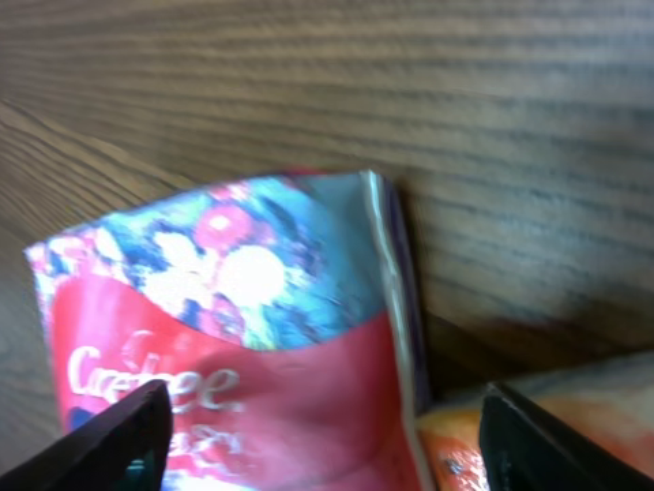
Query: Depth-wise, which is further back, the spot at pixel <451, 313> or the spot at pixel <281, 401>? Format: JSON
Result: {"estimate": "spot at pixel <451, 313>"}
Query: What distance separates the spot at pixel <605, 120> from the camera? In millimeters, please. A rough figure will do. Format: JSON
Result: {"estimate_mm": 104}
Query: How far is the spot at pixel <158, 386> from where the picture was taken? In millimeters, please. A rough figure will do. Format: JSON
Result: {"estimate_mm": 89}
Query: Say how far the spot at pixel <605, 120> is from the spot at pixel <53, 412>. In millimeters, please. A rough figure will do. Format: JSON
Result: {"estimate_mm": 324}
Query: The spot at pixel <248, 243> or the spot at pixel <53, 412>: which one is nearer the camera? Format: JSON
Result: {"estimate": "spot at pixel <248, 243>"}
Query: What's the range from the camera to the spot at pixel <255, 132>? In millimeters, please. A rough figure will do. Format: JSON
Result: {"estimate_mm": 162}
